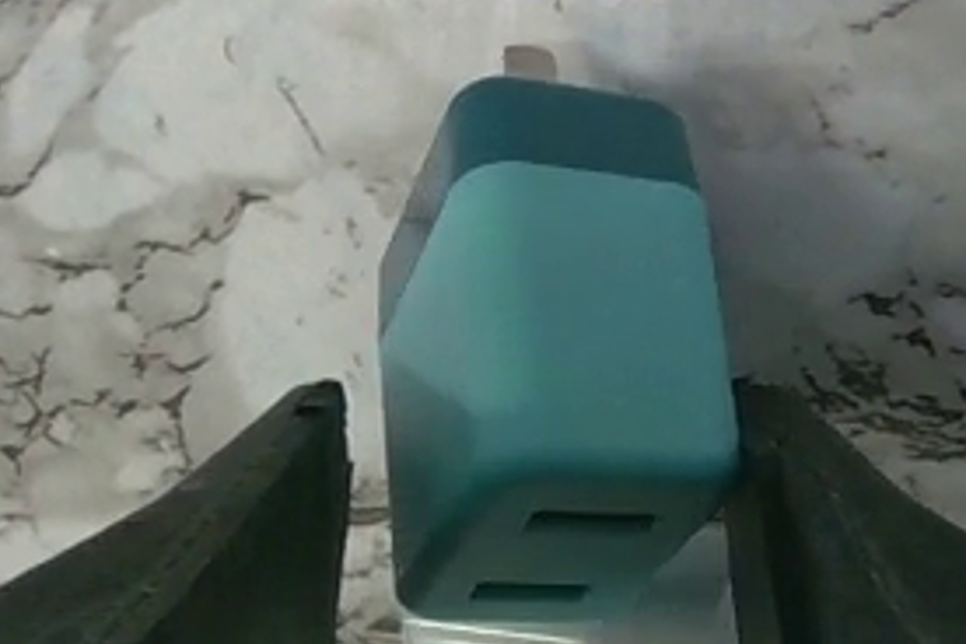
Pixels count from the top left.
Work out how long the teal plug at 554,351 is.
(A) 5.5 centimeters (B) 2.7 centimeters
(A)
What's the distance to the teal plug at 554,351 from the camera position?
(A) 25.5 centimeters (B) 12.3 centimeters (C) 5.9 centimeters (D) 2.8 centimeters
(B)
